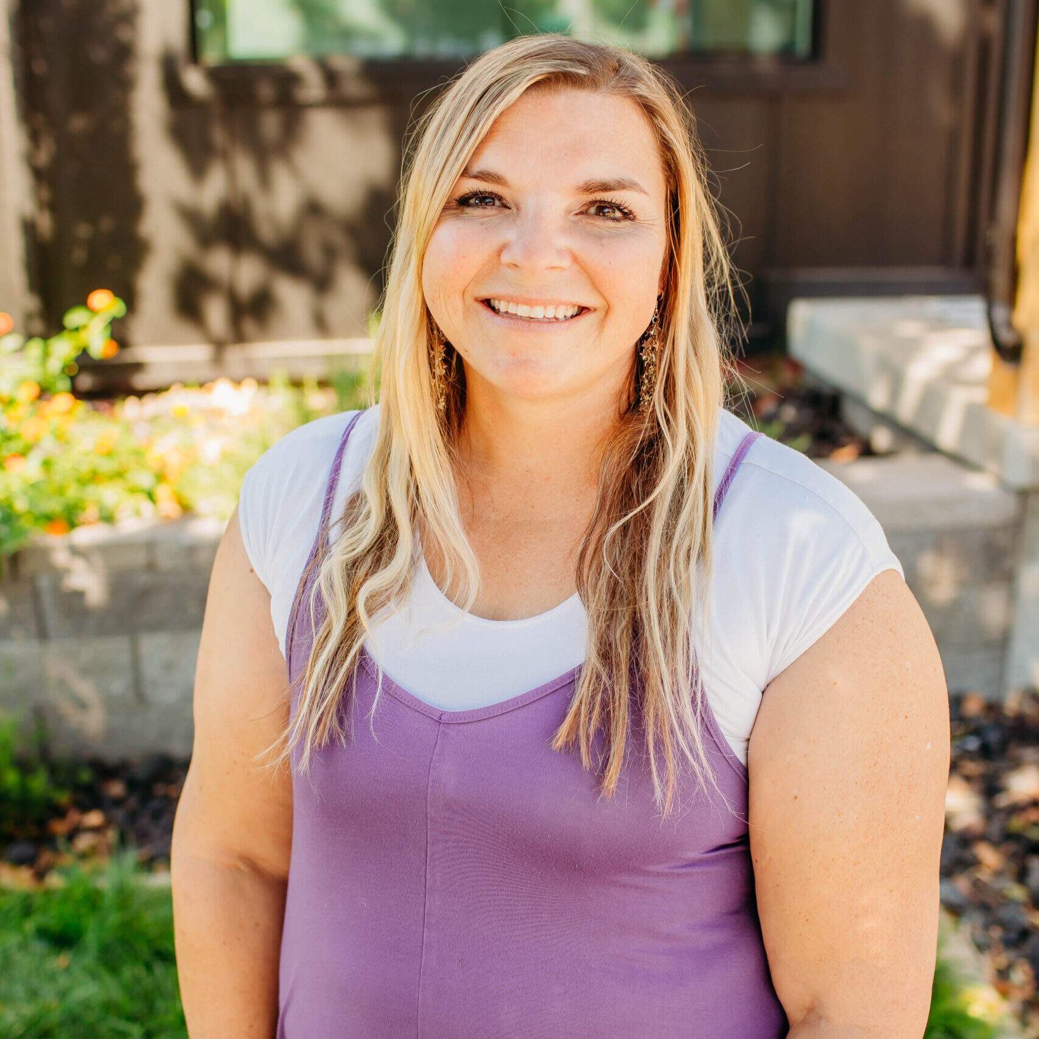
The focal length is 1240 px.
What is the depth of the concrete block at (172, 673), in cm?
374.4
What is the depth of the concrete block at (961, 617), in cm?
393.9
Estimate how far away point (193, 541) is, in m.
3.66
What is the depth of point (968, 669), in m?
4.00
